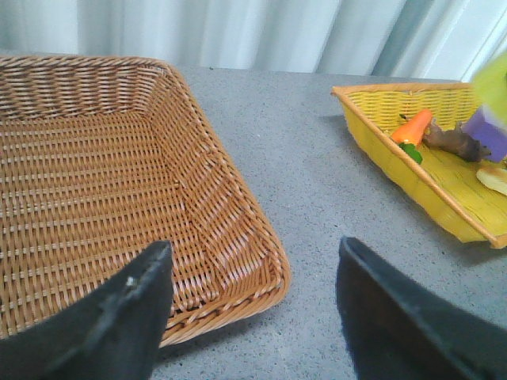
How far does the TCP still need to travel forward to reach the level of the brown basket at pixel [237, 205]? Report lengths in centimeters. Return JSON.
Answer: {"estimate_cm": 20.2}
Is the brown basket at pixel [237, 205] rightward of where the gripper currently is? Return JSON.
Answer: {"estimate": false}
